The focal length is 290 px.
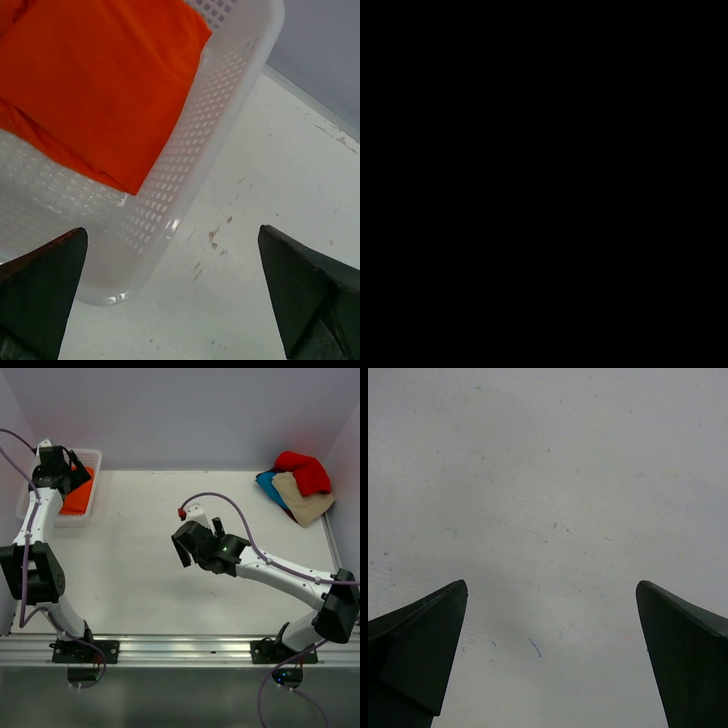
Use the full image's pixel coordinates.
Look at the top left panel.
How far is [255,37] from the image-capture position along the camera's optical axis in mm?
297

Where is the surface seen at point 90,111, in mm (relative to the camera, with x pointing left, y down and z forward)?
(94, -71, 311)

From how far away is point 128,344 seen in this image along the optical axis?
1.080 feet

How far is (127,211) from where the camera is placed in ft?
1.058

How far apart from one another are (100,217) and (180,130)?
133mm

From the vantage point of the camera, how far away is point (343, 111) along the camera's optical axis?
421mm

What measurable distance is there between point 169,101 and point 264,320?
30.2 cm

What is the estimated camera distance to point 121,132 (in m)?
0.319

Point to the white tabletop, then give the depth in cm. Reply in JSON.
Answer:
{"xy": [304, 195], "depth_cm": 40.6}

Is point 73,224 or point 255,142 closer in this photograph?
point 73,224

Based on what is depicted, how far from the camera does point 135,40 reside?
0.316 metres

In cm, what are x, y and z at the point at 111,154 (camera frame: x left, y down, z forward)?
(7.3, -2.8, 31.7)

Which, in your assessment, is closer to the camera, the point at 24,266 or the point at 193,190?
the point at 24,266

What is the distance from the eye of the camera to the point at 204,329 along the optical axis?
13.91 inches

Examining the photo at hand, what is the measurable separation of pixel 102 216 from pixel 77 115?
0.113 meters

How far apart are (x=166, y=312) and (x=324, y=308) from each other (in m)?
0.296

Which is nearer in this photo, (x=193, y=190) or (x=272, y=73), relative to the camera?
(x=193, y=190)

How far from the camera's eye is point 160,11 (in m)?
0.324
